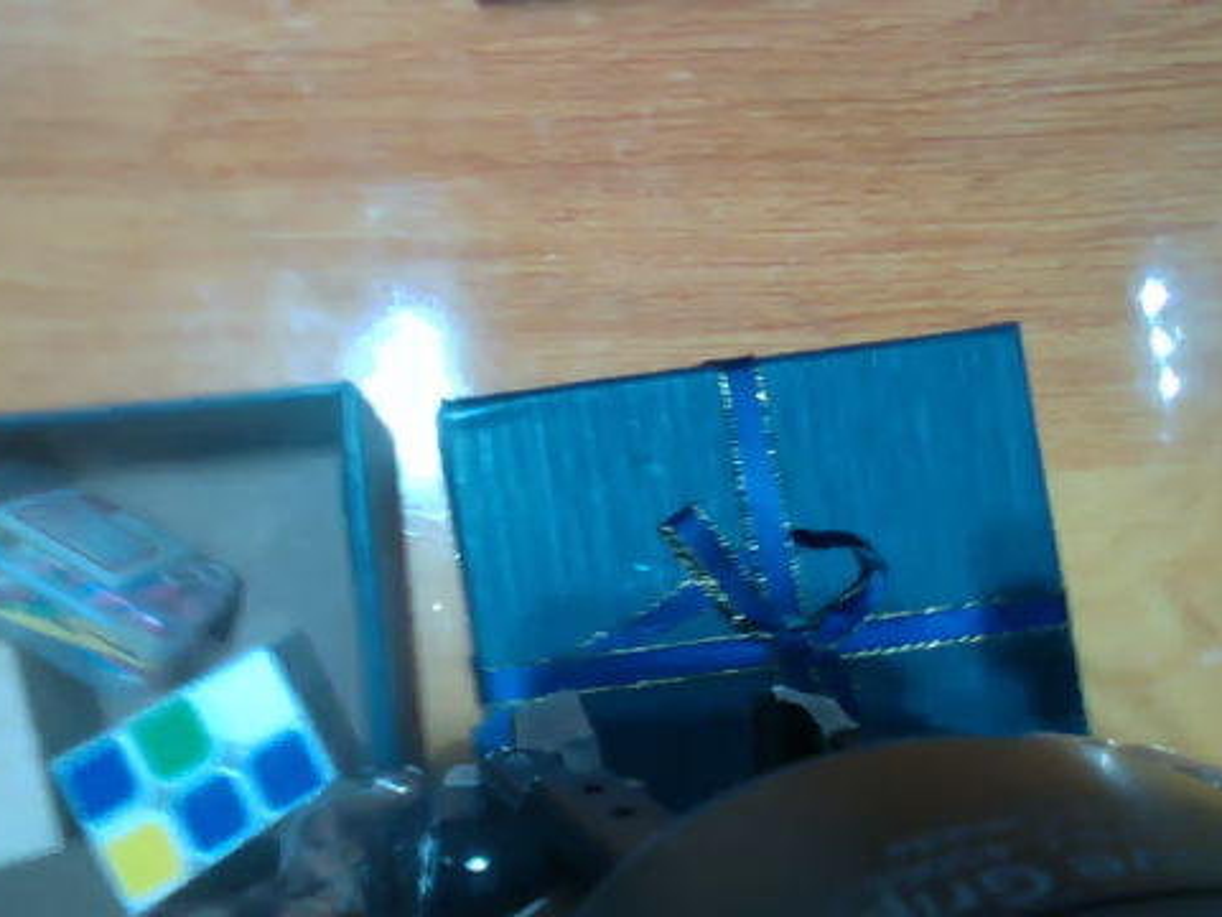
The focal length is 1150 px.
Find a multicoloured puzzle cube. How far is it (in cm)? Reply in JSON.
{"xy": [189, 778], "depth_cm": 26.1}
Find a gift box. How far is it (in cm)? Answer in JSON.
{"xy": [749, 523], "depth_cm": 28.7}
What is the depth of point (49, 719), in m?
0.28
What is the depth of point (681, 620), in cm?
28.9
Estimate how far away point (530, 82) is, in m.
0.33
